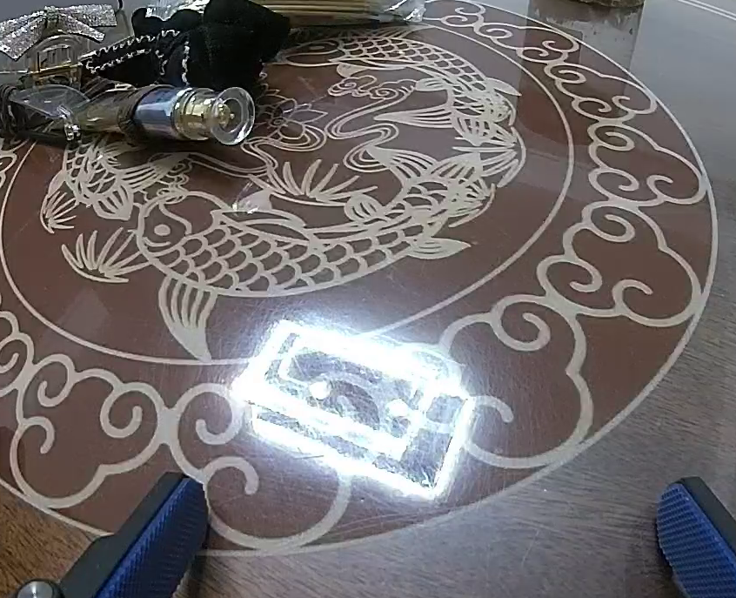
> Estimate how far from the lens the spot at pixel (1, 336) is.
168 mm
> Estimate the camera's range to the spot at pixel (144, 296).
171 mm
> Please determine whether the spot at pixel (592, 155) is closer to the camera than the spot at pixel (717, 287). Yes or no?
no
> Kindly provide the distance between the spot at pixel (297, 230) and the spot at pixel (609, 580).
144 mm
